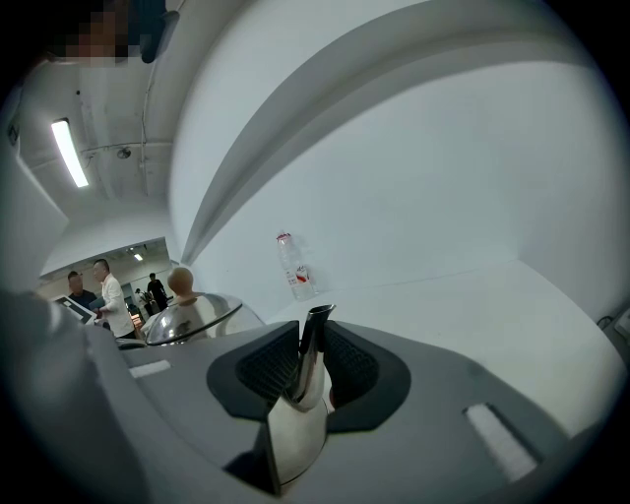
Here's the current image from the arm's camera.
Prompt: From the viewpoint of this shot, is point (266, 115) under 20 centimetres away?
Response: no

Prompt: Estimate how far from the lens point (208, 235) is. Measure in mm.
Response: 1343 millimetres

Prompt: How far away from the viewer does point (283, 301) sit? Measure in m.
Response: 0.824 metres

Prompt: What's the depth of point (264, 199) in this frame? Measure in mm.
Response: 703 millimetres

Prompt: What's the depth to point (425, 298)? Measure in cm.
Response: 32.7 centimetres

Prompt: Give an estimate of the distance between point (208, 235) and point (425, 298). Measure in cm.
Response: 175.2 centimetres

